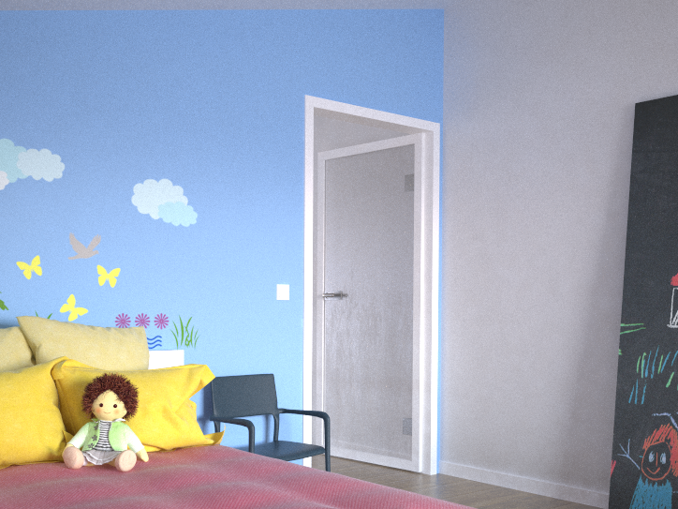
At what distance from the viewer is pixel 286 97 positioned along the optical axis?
172 inches

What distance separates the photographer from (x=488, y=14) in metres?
4.92

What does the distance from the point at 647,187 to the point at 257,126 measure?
192 cm

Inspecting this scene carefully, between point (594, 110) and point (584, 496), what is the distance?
1986 millimetres

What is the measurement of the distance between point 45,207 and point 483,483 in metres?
2.84

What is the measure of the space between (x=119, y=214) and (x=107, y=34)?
791mm

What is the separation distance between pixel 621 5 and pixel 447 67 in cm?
116

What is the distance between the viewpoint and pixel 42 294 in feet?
11.4

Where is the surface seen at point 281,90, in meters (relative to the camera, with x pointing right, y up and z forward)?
(-0.30, 0.84, 4.35)

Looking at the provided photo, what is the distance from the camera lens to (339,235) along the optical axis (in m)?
5.60

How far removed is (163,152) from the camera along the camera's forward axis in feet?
12.8

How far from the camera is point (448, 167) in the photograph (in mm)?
5095

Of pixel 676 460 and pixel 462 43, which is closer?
pixel 676 460

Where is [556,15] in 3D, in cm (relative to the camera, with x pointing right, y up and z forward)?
(116, 126, 456)

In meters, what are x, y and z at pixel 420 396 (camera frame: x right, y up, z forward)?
(0.50, -0.86, 5.01)

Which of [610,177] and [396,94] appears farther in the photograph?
[396,94]

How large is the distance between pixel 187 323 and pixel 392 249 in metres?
1.73

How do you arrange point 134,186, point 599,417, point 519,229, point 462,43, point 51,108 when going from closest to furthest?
point 51,108 < point 134,186 < point 599,417 < point 519,229 < point 462,43

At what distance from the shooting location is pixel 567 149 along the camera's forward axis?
4452 mm

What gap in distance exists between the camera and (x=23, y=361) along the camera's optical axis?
3.11 meters

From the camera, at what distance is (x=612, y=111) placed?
14.0 feet

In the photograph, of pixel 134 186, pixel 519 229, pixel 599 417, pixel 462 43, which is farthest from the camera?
pixel 462 43

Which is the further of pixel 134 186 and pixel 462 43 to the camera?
pixel 462 43
